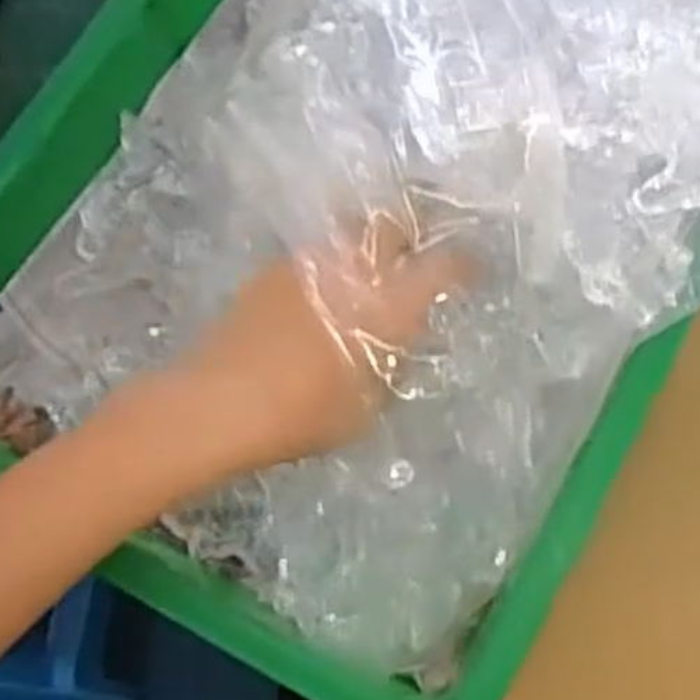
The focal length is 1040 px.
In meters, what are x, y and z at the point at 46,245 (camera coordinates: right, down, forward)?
(-0.126, -0.044, 0.458)

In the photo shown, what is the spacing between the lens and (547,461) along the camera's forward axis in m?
0.412

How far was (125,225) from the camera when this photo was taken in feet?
1.529

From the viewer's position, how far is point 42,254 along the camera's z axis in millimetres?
457

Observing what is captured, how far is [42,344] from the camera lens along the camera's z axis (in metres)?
0.477

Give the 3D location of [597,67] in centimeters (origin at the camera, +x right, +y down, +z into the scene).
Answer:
(9.1, -10.3, 37.5)

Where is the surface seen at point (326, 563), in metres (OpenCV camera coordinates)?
(-0.008, 0.084, 0.407)

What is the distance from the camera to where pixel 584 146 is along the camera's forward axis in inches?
14.94

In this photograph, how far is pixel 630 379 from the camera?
1.237ft

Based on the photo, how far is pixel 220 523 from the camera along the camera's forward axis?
17.66 inches

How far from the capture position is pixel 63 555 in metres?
0.351

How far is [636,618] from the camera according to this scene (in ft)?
1.545
